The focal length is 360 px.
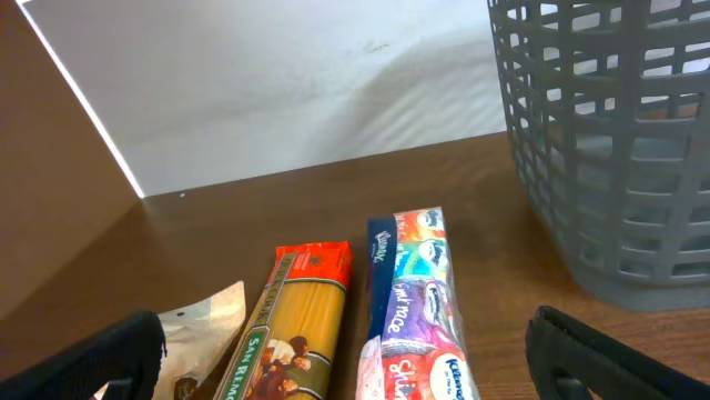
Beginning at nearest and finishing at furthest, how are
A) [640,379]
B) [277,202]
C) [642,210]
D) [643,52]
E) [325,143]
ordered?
[640,379], [643,52], [642,210], [277,202], [325,143]

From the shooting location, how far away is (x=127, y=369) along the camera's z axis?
0.078m

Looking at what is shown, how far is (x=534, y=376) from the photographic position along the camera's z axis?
94 mm

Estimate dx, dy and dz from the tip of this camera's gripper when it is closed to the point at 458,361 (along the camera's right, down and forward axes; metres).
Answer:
(0.060, 0.057, 0.108)

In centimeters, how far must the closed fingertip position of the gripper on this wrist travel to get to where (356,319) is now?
24.0

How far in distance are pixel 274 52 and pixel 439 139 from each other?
30.4cm

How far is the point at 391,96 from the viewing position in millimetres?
584

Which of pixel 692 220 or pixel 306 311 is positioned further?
pixel 306 311

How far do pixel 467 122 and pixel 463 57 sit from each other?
104mm

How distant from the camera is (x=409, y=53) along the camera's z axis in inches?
21.60

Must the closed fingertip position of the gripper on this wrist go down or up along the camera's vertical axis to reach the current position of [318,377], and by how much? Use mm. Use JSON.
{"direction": "down", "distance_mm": 91}

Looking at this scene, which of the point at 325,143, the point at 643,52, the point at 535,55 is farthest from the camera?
the point at 325,143

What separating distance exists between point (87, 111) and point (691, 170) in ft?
2.663

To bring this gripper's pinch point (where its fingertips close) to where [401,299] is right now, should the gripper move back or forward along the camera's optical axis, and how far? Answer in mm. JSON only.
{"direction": "forward", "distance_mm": 146}

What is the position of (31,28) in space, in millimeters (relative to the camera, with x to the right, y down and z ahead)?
(-516, -276, 571)

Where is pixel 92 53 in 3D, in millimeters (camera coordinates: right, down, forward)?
(-439, -247, 597)

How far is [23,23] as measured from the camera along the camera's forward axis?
0.560m

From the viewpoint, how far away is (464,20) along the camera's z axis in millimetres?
518

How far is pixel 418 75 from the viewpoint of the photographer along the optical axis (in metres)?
0.562

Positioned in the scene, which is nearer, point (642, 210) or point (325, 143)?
point (642, 210)

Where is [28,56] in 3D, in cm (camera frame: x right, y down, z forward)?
(-50.9, -22.6, 55.7)

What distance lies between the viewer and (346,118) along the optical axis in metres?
0.610

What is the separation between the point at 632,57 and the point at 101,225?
2.458 feet

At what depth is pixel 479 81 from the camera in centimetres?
55.8

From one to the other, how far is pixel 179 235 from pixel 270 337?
0.341 metres

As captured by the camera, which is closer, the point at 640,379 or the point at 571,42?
the point at 640,379
